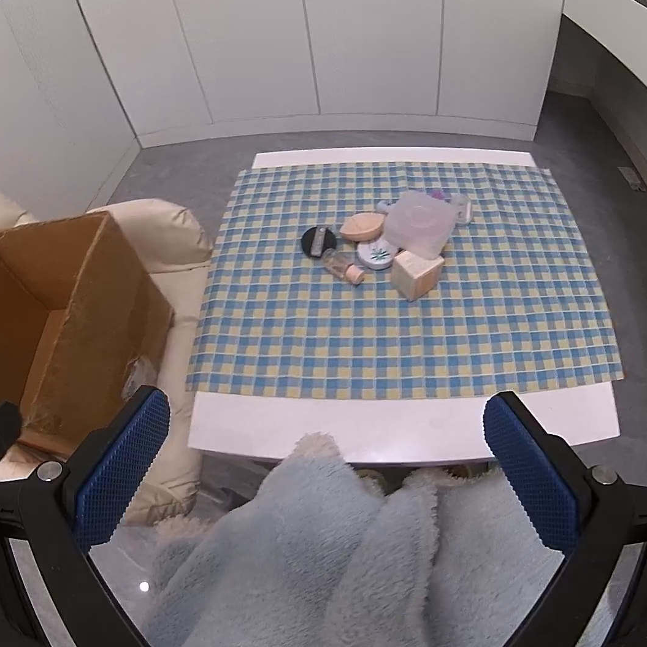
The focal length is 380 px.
Q1. Width of the beige sponge at x=413, y=274 please. Give it in cm.
A1. approximately 6.1cm

Q2. Could you estimate how far the bottle at x=338, y=263 is from the camera? Give it in cm.
A2. approximately 51.7cm

Q3. what depth is the box at x=82, y=321 at
Give it in cm.
A3. approximately 33.9cm

Q4. Roughly how far is the beige sponge at x=413, y=274 from the bottle at x=338, y=263 in the actual scene? Give it in cm.
A4. approximately 11.3cm

